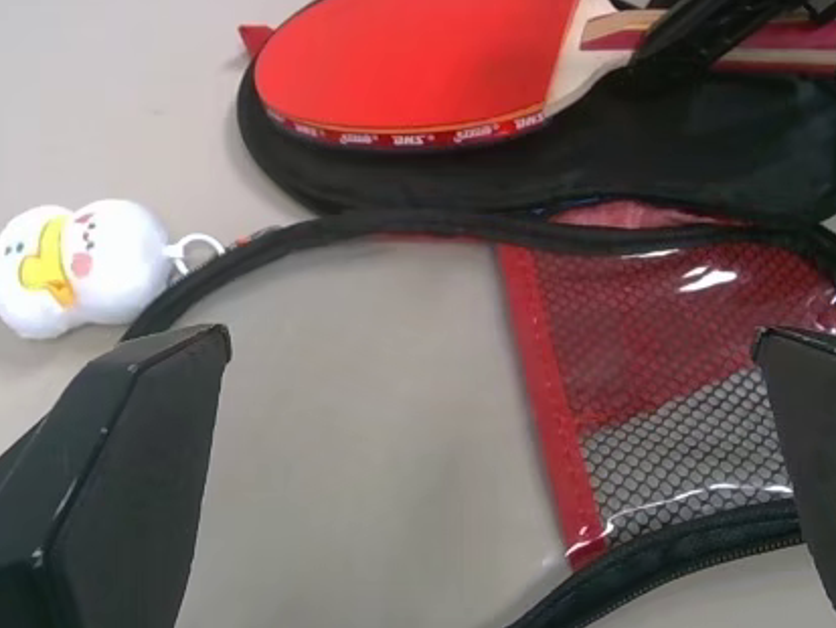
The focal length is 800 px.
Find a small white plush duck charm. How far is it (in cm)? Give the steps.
Position in the image: (61, 270)
Edge pixels: (89, 205), (112, 322)
Span in the image = √((112 − 89)² + (322 − 205)²) = 119 px
True span ≈ 4.1 cm
Depth = focal length × true span ÷ span in the image = 800 × 4.1 ÷ 119 = 27.6 cm
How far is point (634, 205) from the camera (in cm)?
27.3
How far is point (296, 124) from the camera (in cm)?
31.3
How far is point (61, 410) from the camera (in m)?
0.071
